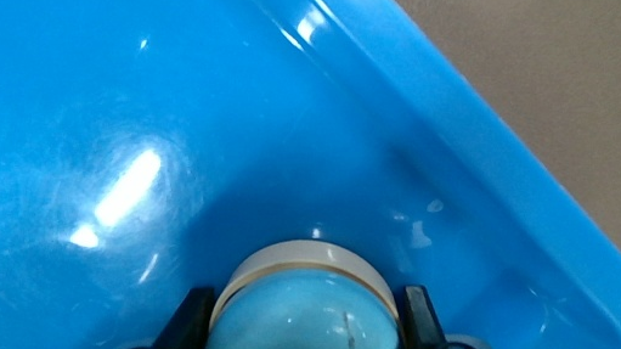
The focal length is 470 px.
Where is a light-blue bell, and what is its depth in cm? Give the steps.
Location: (305, 344)
Edge pixels: (209, 331), (402, 331)
Apparent size = 402 - 209 = 193 px
Real size: about 5.3 cm
Depth = focal length * real size / apparent size = 470 * 5.3 / 193 = 12.9 cm
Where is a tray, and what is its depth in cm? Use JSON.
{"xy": [129, 23], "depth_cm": 14.1}
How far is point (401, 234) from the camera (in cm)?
15.2
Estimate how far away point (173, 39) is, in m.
0.142
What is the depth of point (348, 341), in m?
0.121
